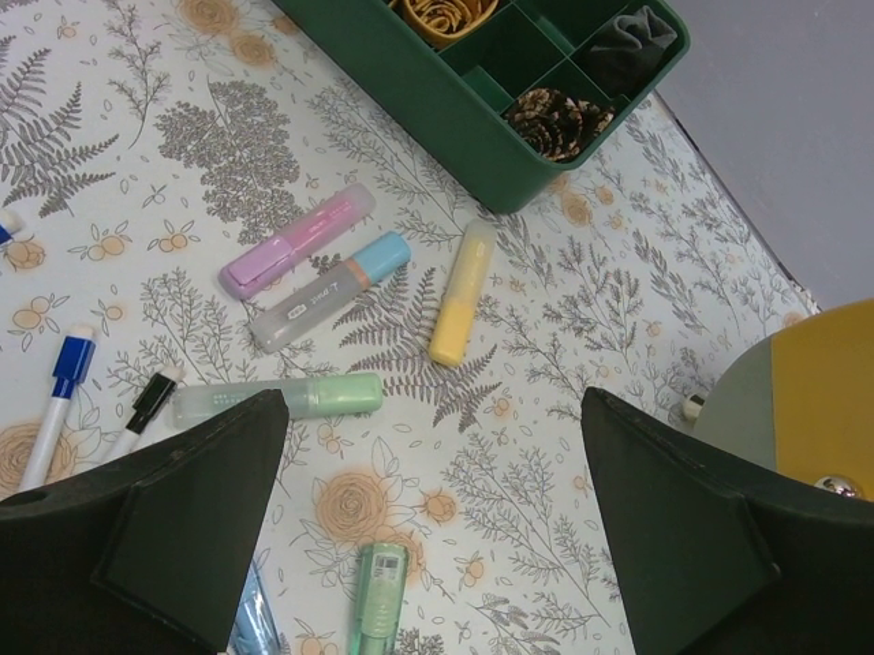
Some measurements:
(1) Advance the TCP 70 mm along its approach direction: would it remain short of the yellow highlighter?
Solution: Yes
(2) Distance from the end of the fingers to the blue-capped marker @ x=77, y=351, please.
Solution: 236 mm
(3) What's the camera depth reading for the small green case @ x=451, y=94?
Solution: 356 mm
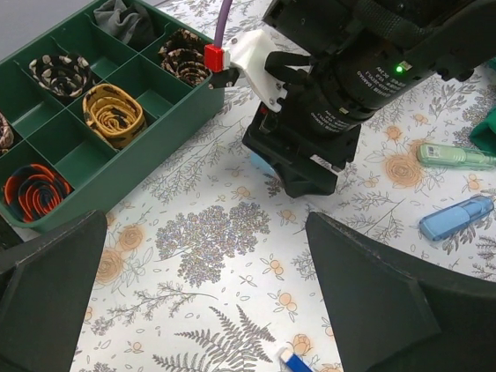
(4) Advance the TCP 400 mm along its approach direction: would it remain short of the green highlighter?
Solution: No
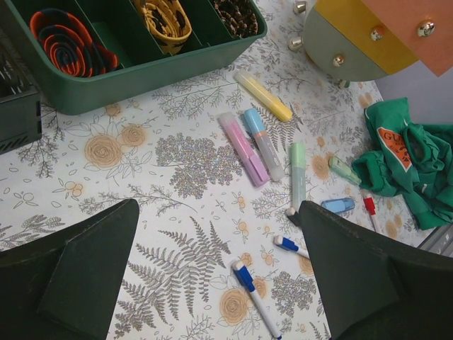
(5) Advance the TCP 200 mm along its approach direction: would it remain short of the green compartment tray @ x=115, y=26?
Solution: Yes
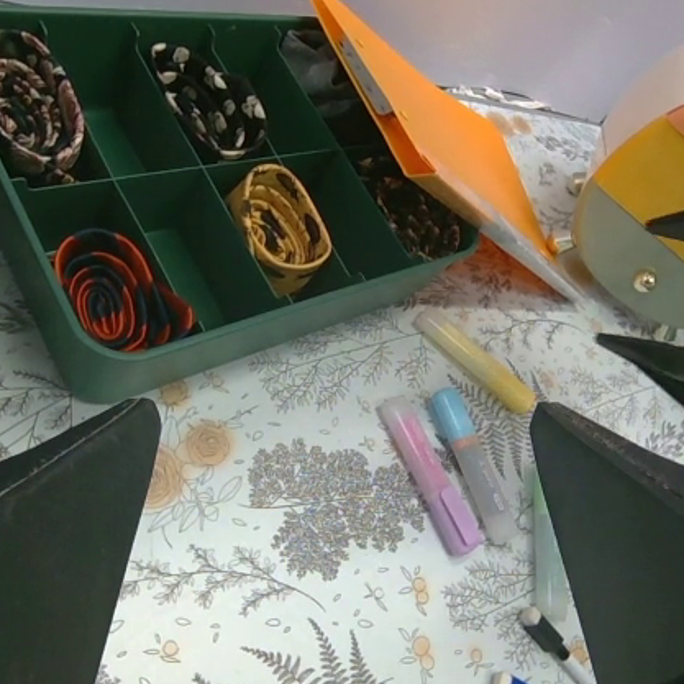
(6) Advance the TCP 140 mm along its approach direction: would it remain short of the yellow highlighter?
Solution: Yes
